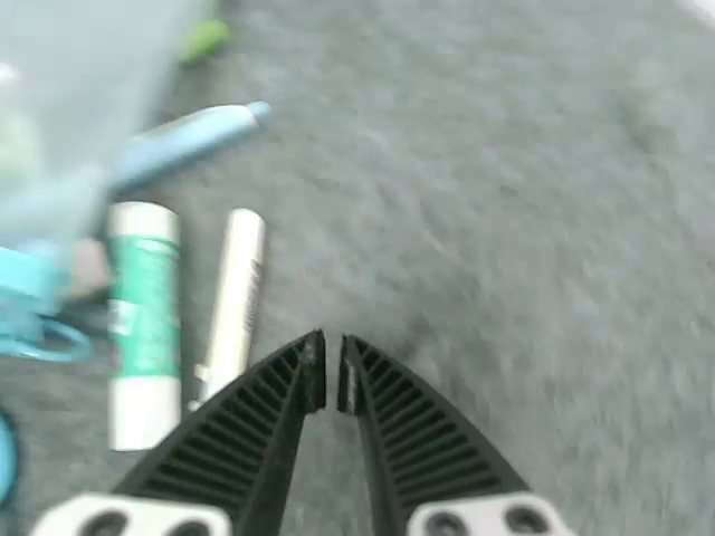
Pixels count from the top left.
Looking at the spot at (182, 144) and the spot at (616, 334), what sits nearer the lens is the spot at (182, 144).
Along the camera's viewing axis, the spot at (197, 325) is 0.189 meters out.
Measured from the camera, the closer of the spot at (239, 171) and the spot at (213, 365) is the spot at (213, 365).
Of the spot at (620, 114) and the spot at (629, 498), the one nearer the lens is the spot at (629, 498).
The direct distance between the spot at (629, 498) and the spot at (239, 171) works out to 0.236 meters.
